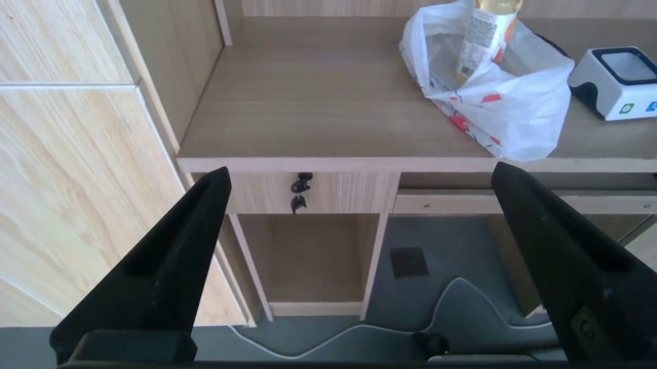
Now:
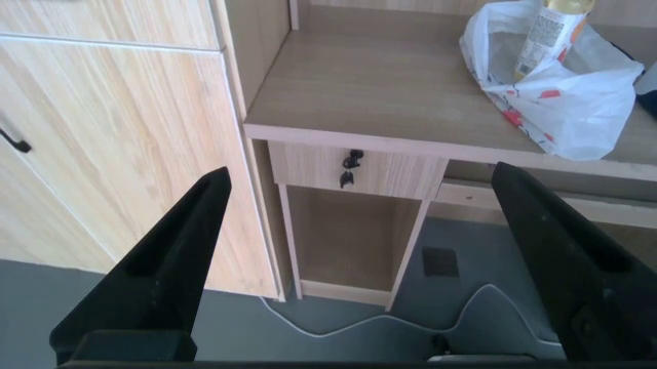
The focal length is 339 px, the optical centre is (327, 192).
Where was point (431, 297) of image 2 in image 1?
[403, 300]
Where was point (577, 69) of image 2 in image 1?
[514, 67]
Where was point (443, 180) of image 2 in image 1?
[398, 192]
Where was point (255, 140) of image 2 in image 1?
[193, 174]
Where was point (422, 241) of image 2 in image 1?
[388, 244]
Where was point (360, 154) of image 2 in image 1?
[309, 176]
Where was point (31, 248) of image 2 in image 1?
out of view
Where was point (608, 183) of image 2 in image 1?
[556, 177]
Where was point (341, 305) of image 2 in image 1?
[314, 322]
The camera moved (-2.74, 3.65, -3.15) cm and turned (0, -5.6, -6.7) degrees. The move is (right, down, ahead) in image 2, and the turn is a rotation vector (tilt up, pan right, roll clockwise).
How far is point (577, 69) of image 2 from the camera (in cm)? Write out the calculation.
In image 1: (514, 67)
Lens distortion: small
With the camera's turn undone = (514, 67) rotated by (0, 5.6, 6.7) degrees = (574, 85)
Shift in y = 85 - 69 = 16 px
Pixels from centre = 85 - 192 = -107 px
Depth = (focal length · move down - pixels from centre · move ahead) / shift = (339 · 3.65 - (-107) · (-3.15)) / 16 = (1237.35 - 337.05) / 16 = 900.3 / 16 = 56.3 cm
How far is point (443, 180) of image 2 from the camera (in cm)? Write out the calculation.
In image 1: (398, 192)
Lens distortion: small
With the camera's turn undone = (398, 192) rotated by (0, 5.6, 6.7) degrees = (433, 202)
Shift in y = 202 - 180 = 22 px
Pixels from centre = 202 - 192 = 10 px
Depth = (focal length · move down - pixels from centre · move ahead) / shift = (339 · 3.65 - 10 · (-3.15)) / 22 = (1237.35 - (-31.5)) / 22 = 1268.85 / 22 = 57.7 cm
